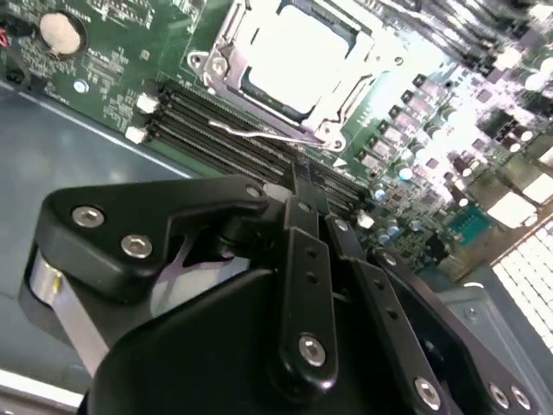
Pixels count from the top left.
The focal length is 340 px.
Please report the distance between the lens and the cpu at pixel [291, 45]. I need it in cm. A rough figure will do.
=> 17 cm
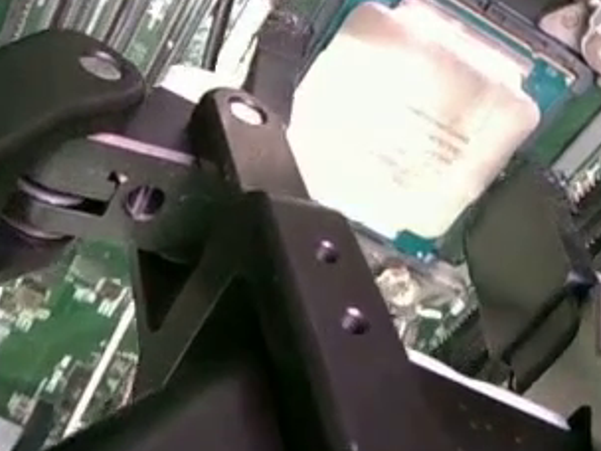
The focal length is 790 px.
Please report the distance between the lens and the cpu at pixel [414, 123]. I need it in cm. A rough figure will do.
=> 15 cm
